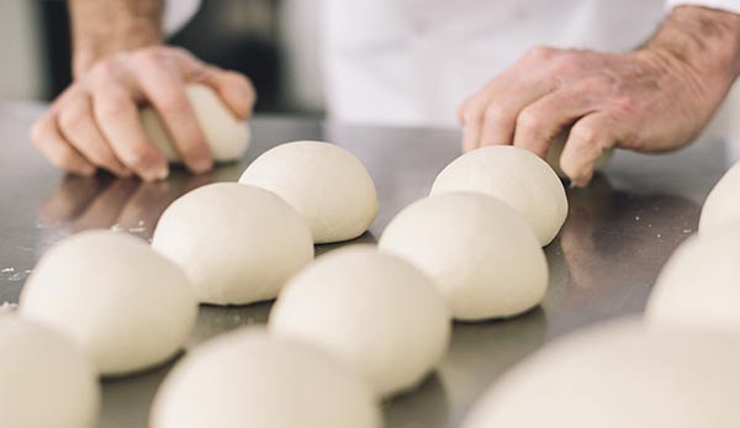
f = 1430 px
What is the depth value of the ball of bread dough located at column 368, row 316? Reply in plain English. Answer: 66.8cm.
Find which of the spot at column 471, row 207 and the spot at column 15, row 352 lies farther from the camera. Reply in plain English. Answer: The spot at column 471, row 207 is further away.
Give me the range from the camera to the spot at column 222, row 225. Reply in plain English. Answer: Close to 76.7cm.
